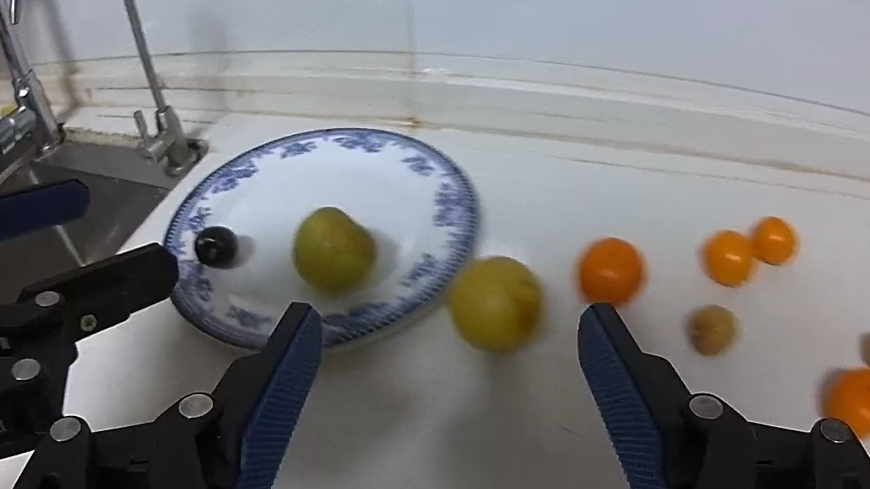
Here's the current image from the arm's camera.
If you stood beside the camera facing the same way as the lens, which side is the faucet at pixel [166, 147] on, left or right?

left

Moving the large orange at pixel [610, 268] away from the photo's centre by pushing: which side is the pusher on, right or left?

left

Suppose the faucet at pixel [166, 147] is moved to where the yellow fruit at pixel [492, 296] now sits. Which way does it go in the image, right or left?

right

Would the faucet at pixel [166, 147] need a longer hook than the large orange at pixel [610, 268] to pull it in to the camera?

yes

